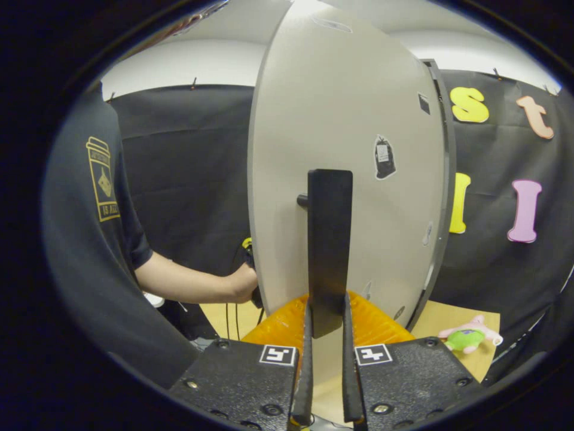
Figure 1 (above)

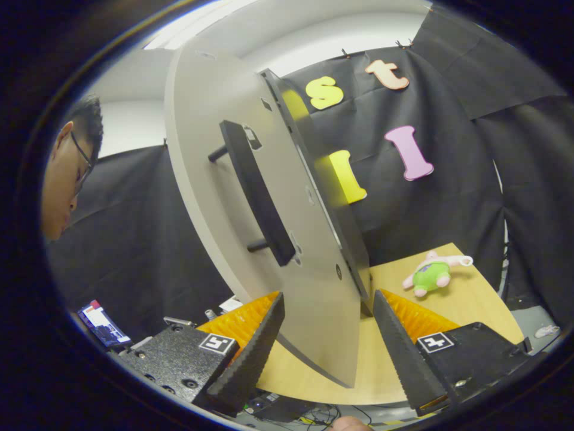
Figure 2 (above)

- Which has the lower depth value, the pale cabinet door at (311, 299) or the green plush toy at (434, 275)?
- the pale cabinet door
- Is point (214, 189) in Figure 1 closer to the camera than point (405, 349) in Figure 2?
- no
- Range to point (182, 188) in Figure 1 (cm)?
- 113.3 centimeters
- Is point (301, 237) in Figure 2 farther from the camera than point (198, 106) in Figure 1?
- no
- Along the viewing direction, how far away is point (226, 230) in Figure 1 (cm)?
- 112.1 centimeters
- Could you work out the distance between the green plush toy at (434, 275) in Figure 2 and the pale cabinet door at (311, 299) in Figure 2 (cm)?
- 39.5 centimeters
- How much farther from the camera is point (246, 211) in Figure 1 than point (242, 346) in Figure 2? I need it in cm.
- 99.6 centimeters
